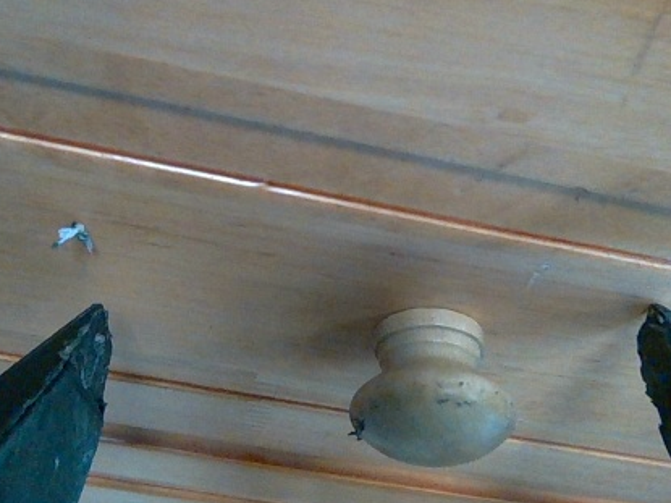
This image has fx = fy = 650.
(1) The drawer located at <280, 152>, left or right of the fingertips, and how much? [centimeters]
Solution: Close to 1.2 cm left.
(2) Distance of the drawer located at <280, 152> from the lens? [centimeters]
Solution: Depth: 8.2 cm.
